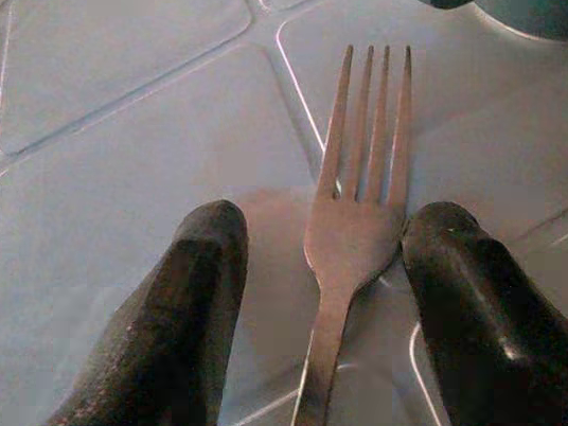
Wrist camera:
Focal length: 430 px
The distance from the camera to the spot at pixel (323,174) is 10.9cm.
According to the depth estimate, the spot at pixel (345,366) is 8.8cm from the camera.
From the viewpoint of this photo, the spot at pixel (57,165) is 13.8cm away.
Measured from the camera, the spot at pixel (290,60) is 13.3cm away.
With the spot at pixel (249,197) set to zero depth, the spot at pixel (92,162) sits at 2.1cm.
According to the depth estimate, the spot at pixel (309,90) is 12.6cm from the camera.
